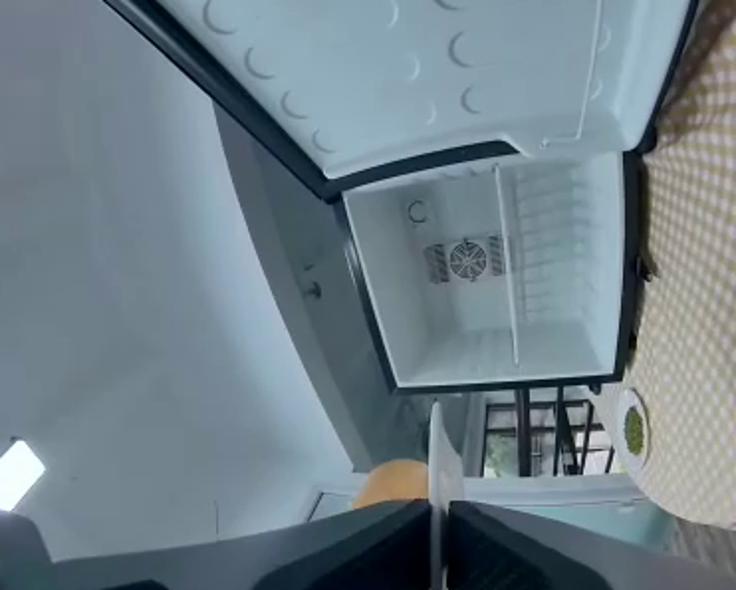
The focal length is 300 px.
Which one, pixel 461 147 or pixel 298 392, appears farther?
pixel 298 392

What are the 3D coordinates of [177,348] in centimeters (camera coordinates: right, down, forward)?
(-147.1, 35.2, 219.4)

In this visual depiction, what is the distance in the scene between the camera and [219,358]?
206.0 centimetres

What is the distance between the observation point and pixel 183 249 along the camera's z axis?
5.968 feet

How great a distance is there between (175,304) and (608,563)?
2.45m

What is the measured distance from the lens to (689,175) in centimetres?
21.8

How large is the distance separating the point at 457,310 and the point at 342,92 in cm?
53.1

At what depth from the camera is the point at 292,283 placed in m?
1.74

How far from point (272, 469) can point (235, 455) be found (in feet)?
1.54

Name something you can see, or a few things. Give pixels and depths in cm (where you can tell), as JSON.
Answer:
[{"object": "plate", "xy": [437, 523], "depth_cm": 8.4}, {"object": "orange food", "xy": [387, 485]}]

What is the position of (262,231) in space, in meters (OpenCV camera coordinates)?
(-0.548, -0.334, 1.605)

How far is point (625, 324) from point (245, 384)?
2.19 m

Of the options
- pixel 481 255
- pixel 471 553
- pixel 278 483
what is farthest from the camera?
pixel 278 483

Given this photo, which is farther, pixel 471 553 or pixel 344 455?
pixel 344 455

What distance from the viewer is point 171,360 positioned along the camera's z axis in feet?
7.25

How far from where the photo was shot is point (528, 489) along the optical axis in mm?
1302

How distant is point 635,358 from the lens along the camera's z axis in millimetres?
383

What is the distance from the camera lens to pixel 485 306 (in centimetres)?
66.6
